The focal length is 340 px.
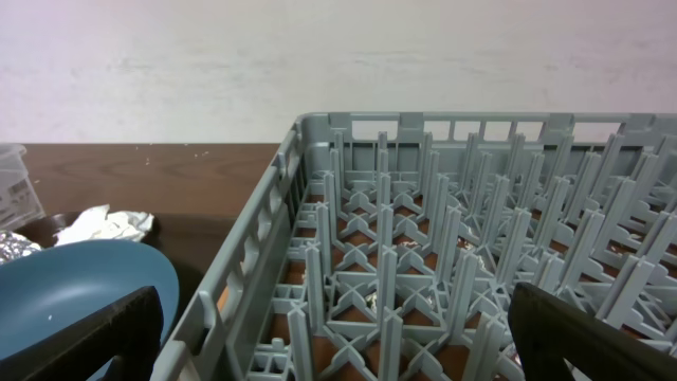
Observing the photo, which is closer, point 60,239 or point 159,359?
point 159,359

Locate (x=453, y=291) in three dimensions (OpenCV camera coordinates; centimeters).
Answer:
(8.4, 7.4, 24.5)

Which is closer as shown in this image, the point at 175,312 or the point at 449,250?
the point at 175,312

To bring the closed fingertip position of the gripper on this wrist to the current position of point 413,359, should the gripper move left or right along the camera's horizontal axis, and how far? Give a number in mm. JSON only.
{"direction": "right", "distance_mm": 54}

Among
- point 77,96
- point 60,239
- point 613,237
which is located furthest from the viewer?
point 77,96

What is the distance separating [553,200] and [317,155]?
285mm

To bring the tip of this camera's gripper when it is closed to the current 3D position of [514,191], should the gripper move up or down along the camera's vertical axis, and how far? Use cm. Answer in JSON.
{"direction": "up", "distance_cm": 3.2}

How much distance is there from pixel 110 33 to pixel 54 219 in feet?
1.07

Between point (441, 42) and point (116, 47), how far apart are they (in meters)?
0.53

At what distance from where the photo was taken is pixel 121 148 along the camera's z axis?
63.1cm

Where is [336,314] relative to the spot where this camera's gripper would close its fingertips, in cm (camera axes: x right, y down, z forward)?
(0.2, 7.0, 19.0)

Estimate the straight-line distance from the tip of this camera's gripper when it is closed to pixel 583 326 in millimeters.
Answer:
57

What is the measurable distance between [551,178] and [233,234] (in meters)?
0.41

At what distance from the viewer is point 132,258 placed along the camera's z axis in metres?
0.31

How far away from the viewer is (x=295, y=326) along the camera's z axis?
0.19 meters

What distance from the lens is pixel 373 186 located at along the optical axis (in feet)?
1.50

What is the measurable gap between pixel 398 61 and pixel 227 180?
1.065 ft

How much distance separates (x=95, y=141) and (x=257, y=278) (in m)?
0.59

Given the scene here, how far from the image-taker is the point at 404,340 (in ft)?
0.83

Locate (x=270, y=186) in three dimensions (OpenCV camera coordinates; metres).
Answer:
(-0.058, -0.002, 0.305)

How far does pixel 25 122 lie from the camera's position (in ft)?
2.13

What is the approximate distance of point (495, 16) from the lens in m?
0.51

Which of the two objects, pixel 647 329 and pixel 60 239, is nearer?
pixel 647 329

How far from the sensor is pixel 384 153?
14.32 inches

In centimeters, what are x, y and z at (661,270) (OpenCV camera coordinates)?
(28.4, 7.1, 29.6)

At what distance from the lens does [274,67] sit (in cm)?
56.5

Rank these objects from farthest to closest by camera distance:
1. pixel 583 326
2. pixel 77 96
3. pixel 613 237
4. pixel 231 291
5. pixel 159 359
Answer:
pixel 77 96 > pixel 613 237 > pixel 231 291 > pixel 159 359 > pixel 583 326
